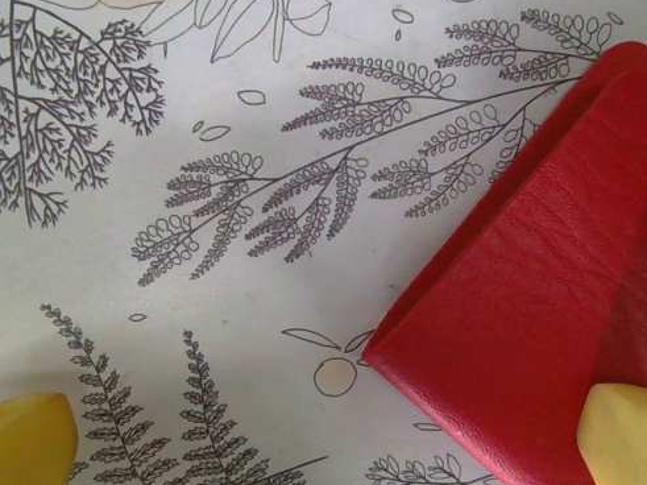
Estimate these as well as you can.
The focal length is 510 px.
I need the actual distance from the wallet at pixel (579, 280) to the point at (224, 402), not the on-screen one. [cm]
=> Approx. 7.1 centimeters
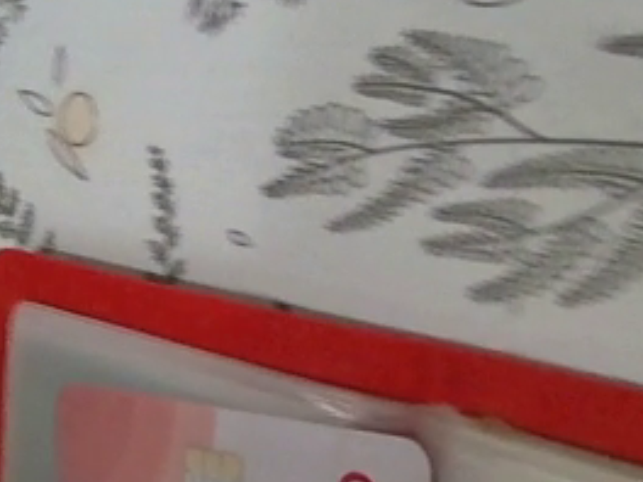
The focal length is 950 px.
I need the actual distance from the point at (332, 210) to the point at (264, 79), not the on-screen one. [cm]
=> Approx. 1.8 centimeters
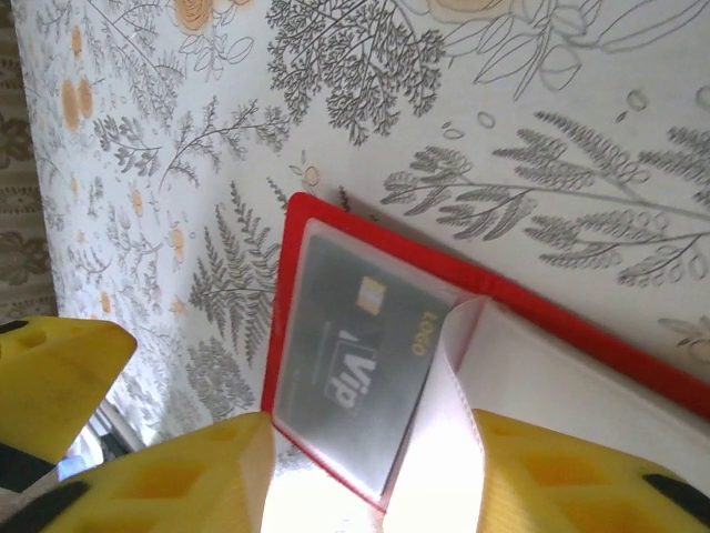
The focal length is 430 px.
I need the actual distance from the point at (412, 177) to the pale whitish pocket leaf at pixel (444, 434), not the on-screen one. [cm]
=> Approx. 7.8 centimeters
